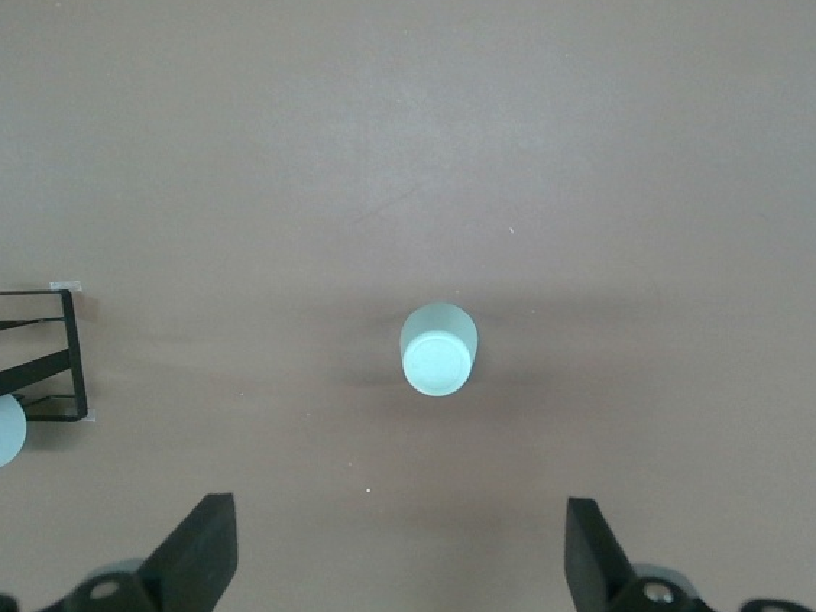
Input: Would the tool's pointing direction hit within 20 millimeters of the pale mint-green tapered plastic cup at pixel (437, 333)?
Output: Yep
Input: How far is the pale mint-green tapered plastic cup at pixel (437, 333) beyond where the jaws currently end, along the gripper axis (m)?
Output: Approx. 0.295 meters
